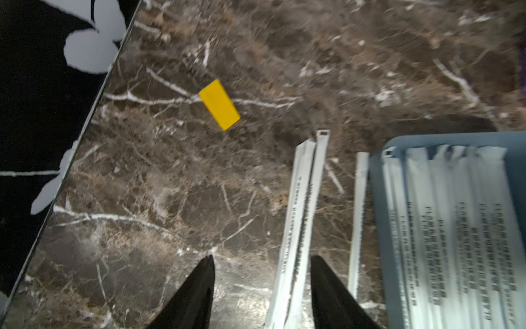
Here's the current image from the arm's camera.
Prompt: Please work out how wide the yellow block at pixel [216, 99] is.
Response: 0.03 m

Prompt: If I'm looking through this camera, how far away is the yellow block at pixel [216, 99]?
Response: 0.24 m

